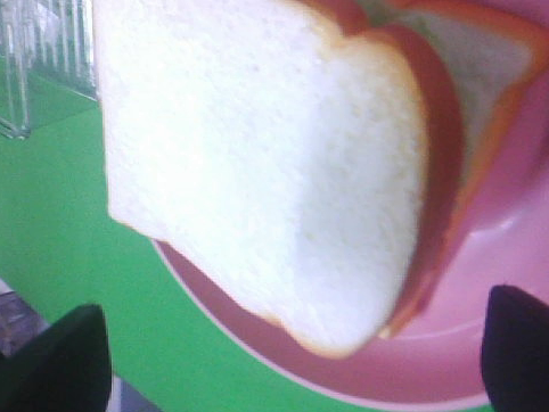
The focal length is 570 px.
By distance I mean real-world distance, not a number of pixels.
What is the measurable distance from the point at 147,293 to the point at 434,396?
0.653 ft

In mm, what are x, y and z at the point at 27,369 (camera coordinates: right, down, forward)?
(-38, 25, 91)

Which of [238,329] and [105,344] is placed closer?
[105,344]

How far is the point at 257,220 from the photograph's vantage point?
169 mm

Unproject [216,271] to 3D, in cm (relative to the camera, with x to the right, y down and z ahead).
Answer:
(-1.9, 2.2, 19.2)

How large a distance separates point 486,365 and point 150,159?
0.411 feet

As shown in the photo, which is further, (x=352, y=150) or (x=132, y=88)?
(x=132, y=88)

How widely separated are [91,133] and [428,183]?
0.771 feet

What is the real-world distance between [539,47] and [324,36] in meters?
0.053

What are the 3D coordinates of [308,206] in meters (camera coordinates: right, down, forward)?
(0.009, 0.000, 0.154)

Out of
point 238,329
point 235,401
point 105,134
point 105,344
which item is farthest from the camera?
point 235,401

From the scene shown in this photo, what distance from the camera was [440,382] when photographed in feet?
0.600

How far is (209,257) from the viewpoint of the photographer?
0.632 ft

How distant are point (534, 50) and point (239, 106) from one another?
7.6 cm

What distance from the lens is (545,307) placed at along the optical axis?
0.106m

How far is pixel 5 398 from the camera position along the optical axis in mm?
83

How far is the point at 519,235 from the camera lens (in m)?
0.169

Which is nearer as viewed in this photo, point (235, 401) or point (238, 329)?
point (238, 329)

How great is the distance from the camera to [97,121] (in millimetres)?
310

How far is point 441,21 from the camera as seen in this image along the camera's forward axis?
0.143m

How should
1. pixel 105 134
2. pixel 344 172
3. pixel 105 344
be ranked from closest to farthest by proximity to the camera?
pixel 105 344 → pixel 344 172 → pixel 105 134

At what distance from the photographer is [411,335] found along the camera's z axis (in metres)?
0.203

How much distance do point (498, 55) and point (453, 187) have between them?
34 mm
